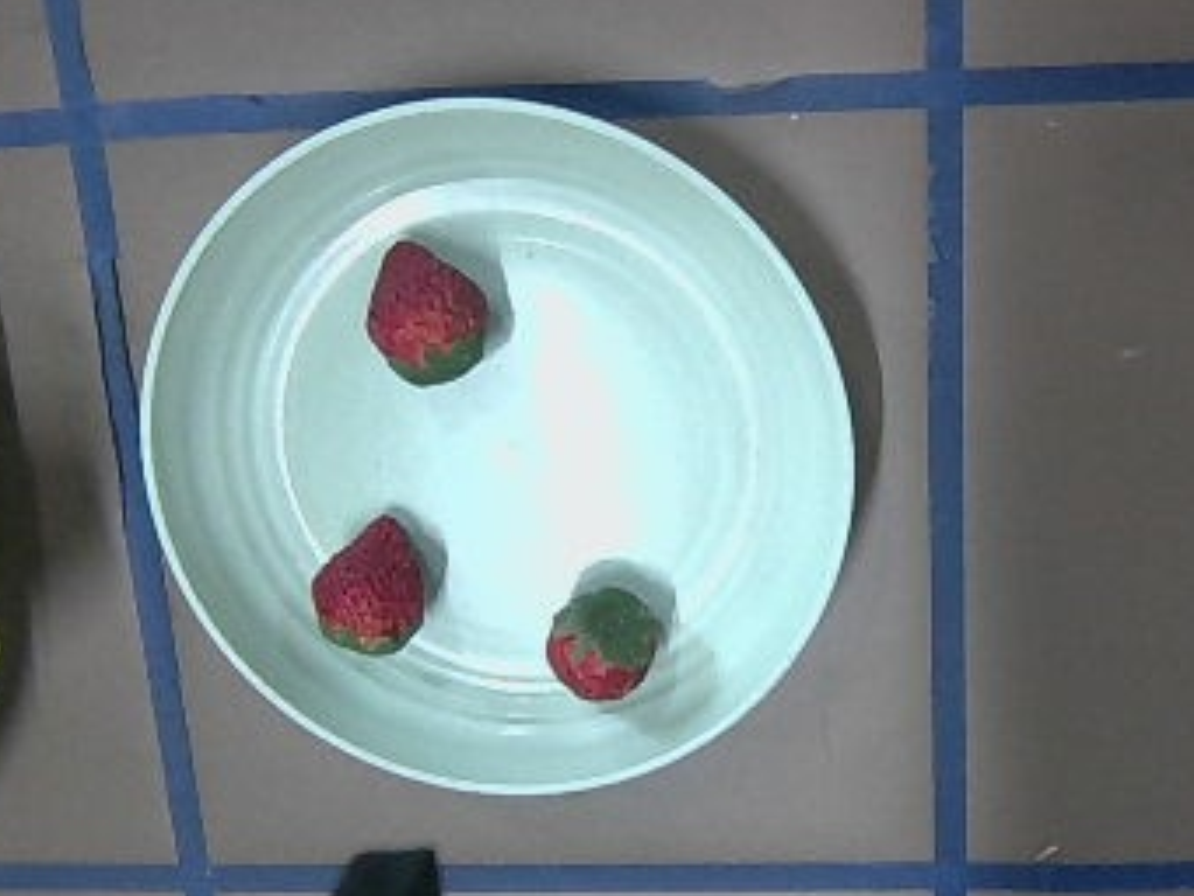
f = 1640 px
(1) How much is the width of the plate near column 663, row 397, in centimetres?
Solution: 19.7
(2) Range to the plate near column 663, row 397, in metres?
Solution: 0.460
